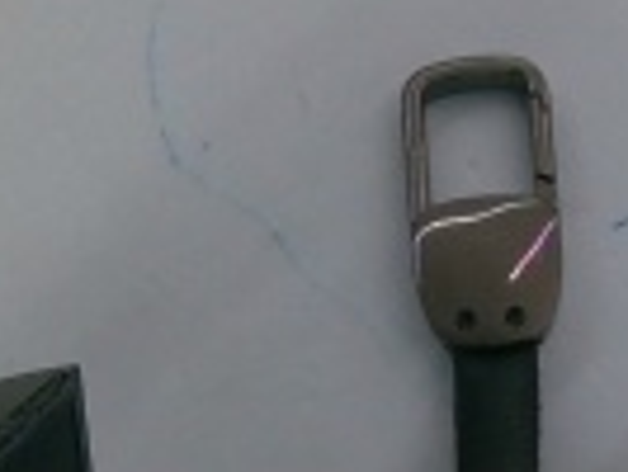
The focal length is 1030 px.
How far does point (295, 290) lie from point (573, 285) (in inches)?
1.58

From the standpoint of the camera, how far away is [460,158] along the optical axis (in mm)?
149

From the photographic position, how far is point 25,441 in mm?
86

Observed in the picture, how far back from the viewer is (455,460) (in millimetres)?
129

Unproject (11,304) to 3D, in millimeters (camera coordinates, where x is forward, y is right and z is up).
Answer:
(159, -44, -11)

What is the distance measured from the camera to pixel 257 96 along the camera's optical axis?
0.159 metres

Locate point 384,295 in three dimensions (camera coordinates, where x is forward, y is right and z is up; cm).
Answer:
(14.7, 1.0, -0.9)

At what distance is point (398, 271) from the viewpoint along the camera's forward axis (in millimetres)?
147

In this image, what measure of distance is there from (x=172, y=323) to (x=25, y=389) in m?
0.058

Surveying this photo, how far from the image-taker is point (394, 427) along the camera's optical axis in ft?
0.465

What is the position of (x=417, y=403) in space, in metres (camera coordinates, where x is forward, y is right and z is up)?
(0.142, 0.015, -0.024)

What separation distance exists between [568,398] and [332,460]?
0.112 feet

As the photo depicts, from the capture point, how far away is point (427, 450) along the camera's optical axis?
0.140 meters

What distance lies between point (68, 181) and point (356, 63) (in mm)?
47

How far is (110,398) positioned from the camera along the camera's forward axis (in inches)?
5.97

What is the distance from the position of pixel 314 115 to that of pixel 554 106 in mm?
36

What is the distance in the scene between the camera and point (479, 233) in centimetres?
13.8

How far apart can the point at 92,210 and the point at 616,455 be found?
85 millimetres
